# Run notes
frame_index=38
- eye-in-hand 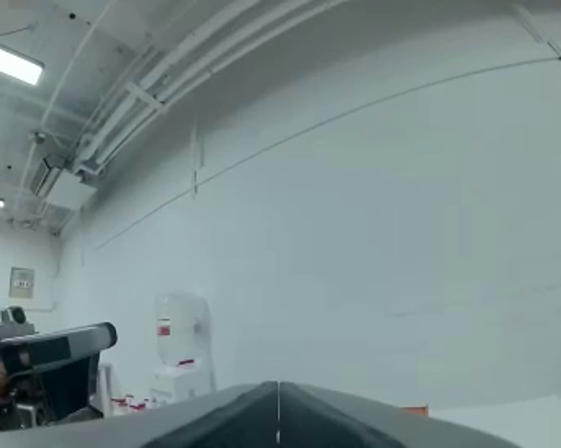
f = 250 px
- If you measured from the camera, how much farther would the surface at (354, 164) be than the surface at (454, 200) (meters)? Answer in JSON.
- {"estimate_m": 0.29}
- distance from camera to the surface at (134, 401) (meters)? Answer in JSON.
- {"estimate_m": 1.50}
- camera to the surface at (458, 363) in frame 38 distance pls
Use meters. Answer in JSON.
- {"estimate_m": 0.73}
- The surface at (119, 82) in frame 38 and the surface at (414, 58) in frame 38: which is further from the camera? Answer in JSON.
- {"estimate": "surface at (119, 82) in frame 38"}
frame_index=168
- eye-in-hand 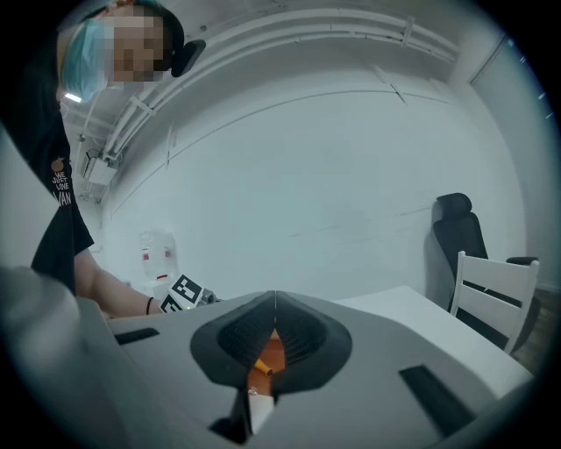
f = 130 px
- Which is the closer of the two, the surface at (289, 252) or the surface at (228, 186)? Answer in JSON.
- {"estimate": "surface at (289, 252)"}
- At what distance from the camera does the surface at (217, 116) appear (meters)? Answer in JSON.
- {"estimate_m": 1.02}
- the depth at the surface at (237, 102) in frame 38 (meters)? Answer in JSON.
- {"estimate_m": 1.85}
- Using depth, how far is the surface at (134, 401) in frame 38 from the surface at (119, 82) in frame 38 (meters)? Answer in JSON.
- {"estimate_m": 2.75}
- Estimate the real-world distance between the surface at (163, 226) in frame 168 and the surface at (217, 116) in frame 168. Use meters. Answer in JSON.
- {"estimate_m": 1.22}
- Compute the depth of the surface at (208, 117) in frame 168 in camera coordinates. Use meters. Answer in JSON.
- {"estimate_m": 1.05}
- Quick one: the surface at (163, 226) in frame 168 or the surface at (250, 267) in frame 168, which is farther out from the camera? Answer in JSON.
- {"estimate": "surface at (163, 226) in frame 168"}
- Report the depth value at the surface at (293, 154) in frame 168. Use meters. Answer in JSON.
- {"estimate_m": 0.83}
